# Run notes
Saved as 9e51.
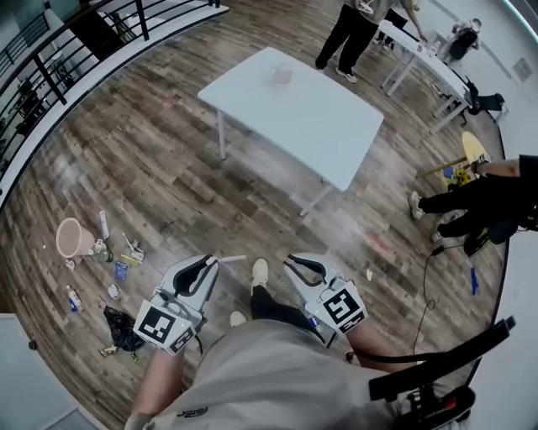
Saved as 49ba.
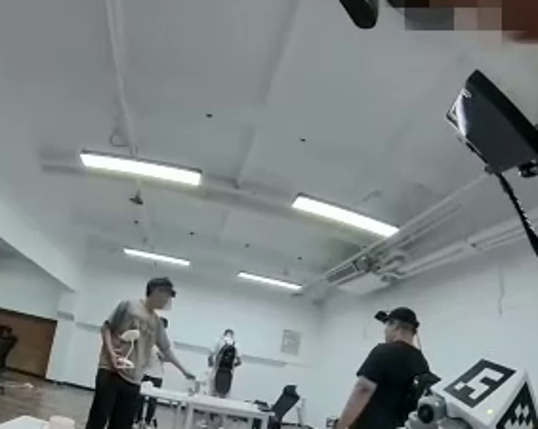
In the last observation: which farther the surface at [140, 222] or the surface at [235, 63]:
The surface at [140, 222].
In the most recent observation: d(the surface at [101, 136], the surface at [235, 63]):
6 feet.
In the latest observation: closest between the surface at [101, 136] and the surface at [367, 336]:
The surface at [101, 136].
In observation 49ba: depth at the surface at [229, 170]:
13 feet.
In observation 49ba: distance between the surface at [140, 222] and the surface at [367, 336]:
15 feet.
